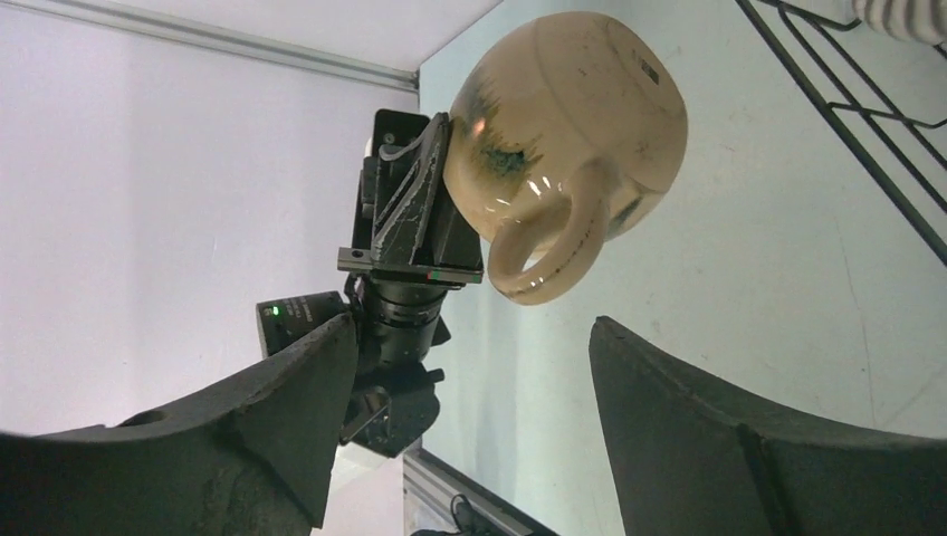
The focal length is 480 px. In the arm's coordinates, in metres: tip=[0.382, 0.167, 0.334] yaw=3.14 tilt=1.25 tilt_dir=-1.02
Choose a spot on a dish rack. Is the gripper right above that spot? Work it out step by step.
Dish rack: pixel (921, 131)
Spot straight below the gripper: (871, 304)
Offset right in the picture ~ 0.030 m
Offset up in the picture ~ 0.110 m
Picture right, in the arm's axes = (cos(yaw), sin(yaw)) = (cos(3.14), sin(3.14)) = (-1.000, 0.002)
Picture up, in the arm's axes = (-sin(yaw), cos(yaw)) = (-0.002, -1.000)
Move = offset right * picture right + offset up * picture up = 0.030 * (-1.000, 0.002) + 0.110 * (-0.002, -1.000) = (-0.030, -0.110) m
New position = tip + move = (0.382, 0.167) + (-0.030, -0.110) = (0.352, 0.057) m
Distance to move = sqrt((-0.030)**2 + (-0.110)**2) = 0.114 m
Lined up (within 0.02 m)? 0.114 >= 0.02, so no
